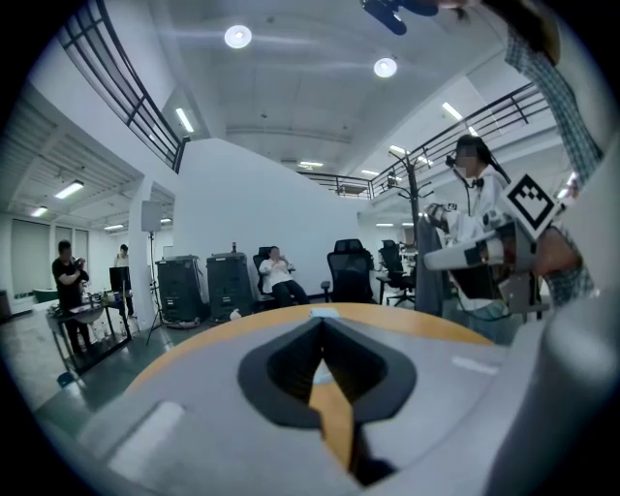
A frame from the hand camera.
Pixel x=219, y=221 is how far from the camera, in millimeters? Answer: 2229mm.
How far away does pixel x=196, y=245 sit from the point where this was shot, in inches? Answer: 82.0in.
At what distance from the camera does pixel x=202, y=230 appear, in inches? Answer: 84.0in.
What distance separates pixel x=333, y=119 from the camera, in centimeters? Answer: 400.9cm.
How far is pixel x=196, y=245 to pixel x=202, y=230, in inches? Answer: 11.4in.
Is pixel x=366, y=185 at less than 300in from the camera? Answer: Yes.
